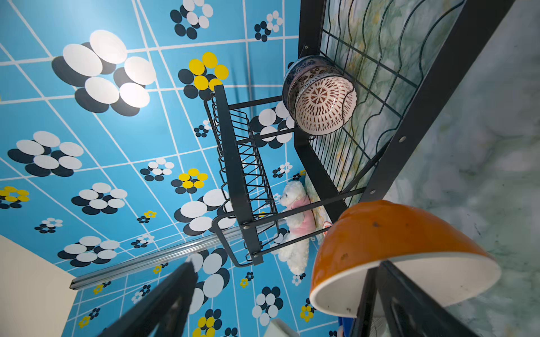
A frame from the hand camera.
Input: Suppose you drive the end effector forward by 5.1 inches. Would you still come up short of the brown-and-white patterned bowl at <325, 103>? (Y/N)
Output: Y
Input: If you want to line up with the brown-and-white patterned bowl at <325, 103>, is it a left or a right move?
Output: Right for the brown-and-white patterned bowl at <325, 103>.
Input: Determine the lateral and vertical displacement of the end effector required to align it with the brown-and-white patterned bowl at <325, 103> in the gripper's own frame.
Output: Go 3.1 inches right and 1.1 inches up.
